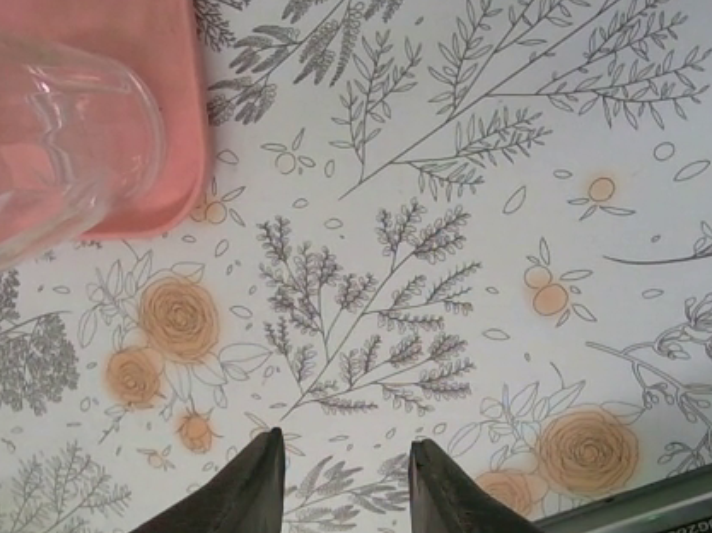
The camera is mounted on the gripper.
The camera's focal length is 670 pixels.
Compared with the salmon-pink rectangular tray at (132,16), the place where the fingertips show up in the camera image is lower.
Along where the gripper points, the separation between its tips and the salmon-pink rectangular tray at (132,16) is 177 millimeters.
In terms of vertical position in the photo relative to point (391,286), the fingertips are further down.
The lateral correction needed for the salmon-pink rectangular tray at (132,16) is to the left.
